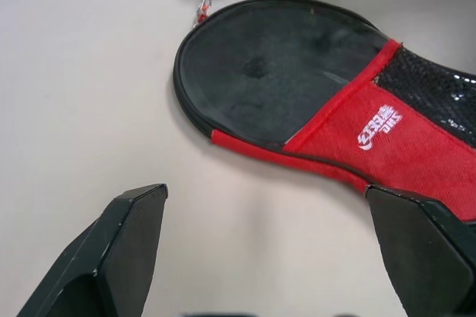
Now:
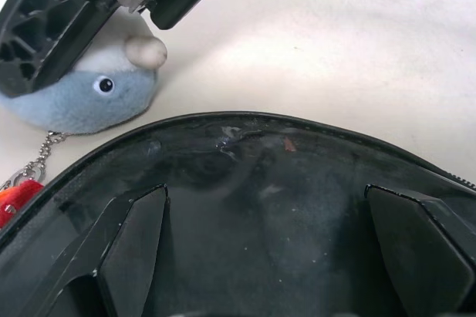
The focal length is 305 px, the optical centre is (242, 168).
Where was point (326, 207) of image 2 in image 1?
[307, 97]
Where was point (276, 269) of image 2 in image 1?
[294, 125]
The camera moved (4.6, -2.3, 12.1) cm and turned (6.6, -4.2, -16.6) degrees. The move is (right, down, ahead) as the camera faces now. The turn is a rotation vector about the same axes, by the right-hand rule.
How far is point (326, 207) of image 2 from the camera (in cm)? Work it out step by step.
In image 1: (307, 97)
Lens distortion: small
Without the rotation = (307, 97) rotated by (-6.6, 4.2, 16.6) degrees = (342, 156)
Disparity in y = 156 - 207 = -51 px
Pixels from centre = 156 - 168 = -12 px
Depth = (focal length * move down - pixels from centre * move ahead) / disparity = (305 * (-2.3) - (-12) * 12.1) / (-51) = (-701.5 - (-145.2)) / (-51) = -556.3 / (-51) = 10.9 cm
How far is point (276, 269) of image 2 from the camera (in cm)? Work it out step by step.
In image 1: (294, 125)
Lens distortion: small
Without the rotation = (294, 125) rotated by (-6.6, 4.2, 16.6) degrees = (322, 180)
Disparity in y = 180 - 269 = -89 px
Pixels from centre = 180 - 168 = 12 px
Depth = (focal length * move down - pixels from centre * move ahead) / disparity = (305 * (-2.3) - 12 * 12.1) / (-89) = (-701.5 - 145.2) / (-89) = -846.7 / (-89) = 9.5 cm
